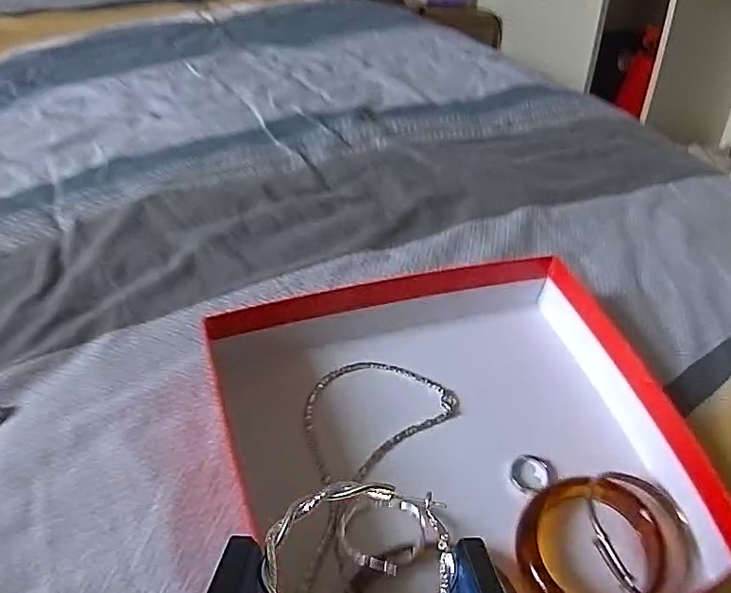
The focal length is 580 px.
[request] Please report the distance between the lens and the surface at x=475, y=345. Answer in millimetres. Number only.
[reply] 327
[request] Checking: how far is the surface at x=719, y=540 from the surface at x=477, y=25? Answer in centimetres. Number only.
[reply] 176.9
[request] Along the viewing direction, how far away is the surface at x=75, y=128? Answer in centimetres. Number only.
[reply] 59.4
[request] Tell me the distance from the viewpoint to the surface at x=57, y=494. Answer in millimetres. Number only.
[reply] 238
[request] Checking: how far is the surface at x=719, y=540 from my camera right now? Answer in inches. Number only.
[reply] 8.8
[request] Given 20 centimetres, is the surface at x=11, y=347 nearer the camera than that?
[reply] No.
